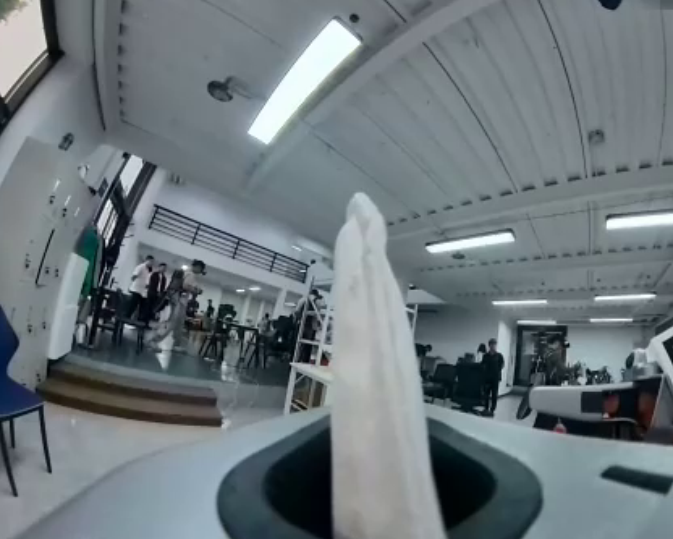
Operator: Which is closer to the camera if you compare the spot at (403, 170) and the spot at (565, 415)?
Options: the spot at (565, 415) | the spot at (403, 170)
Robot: the spot at (565, 415)
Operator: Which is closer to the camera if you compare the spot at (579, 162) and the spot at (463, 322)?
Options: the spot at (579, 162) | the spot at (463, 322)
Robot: the spot at (579, 162)
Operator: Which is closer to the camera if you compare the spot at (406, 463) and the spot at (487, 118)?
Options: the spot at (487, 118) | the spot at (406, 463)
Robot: the spot at (406, 463)
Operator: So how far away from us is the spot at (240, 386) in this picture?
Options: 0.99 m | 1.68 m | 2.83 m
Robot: 2.83 m
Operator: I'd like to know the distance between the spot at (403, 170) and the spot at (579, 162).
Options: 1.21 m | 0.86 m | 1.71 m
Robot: 1.71 m
